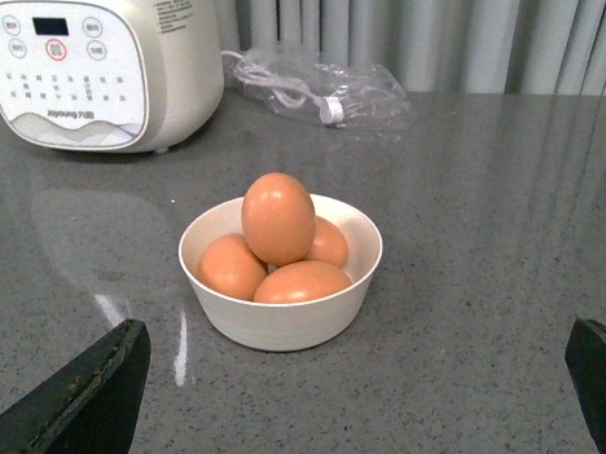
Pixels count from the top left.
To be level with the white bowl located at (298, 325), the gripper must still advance 12.7 cm.
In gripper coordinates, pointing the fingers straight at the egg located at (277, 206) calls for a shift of 2.4 cm to the left and 6.4 cm down.
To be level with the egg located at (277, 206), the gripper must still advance 16.9 cm.
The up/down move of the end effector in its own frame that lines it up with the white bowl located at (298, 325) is 11.1 cm down.
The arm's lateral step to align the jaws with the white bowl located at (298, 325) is 1.3 cm to the left.
